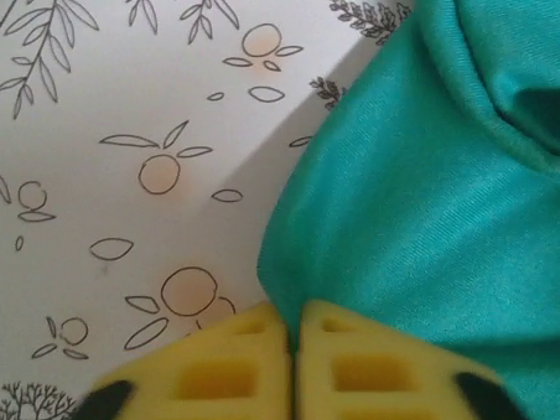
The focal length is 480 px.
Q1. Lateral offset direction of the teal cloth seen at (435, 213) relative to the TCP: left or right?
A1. Right.

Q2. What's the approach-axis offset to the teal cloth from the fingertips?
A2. 0.7 centimetres.

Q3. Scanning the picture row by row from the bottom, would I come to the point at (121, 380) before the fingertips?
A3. Yes.

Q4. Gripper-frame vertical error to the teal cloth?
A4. 2.1 centimetres up.

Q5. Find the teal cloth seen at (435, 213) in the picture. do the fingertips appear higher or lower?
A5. Lower.

